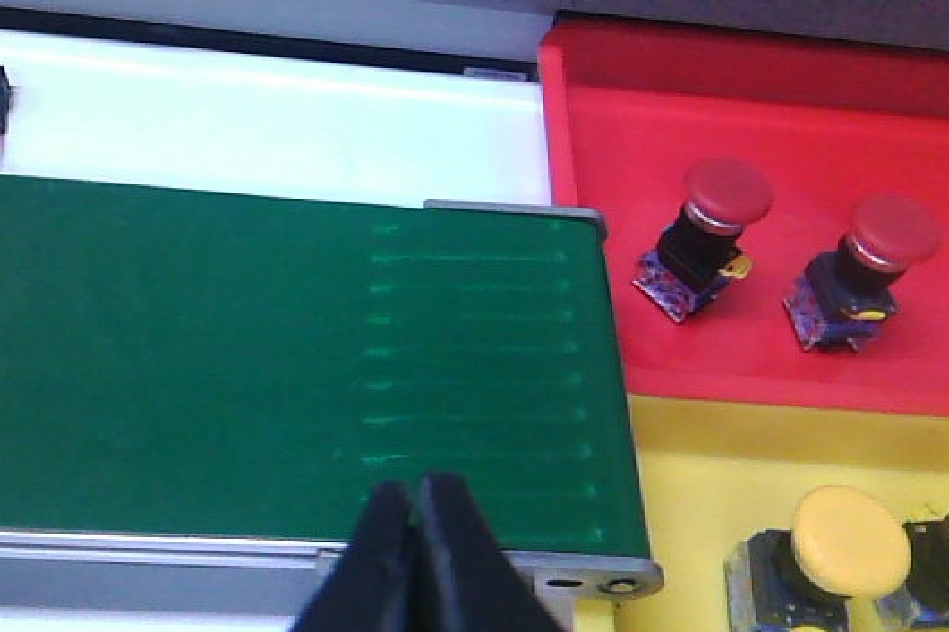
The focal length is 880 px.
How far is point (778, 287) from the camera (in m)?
0.45
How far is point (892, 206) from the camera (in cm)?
38.1
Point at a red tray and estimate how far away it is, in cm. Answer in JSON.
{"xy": [844, 122], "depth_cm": 53.1}
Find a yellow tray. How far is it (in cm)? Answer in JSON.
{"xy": [726, 466], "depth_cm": 38.6}
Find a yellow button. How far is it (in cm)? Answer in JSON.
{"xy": [849, 543], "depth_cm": 28.7}
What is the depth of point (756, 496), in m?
0.38
